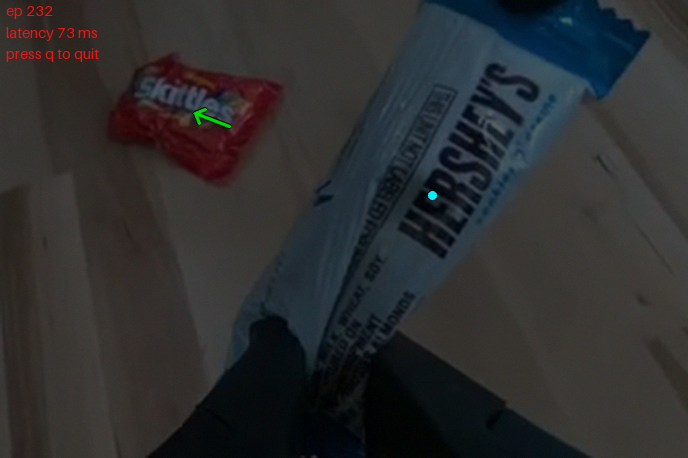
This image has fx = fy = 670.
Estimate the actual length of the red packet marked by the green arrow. 76 millimetres
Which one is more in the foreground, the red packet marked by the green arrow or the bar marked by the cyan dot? The bar
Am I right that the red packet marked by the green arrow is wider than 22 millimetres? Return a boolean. True
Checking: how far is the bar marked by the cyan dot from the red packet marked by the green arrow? 271 millimetres
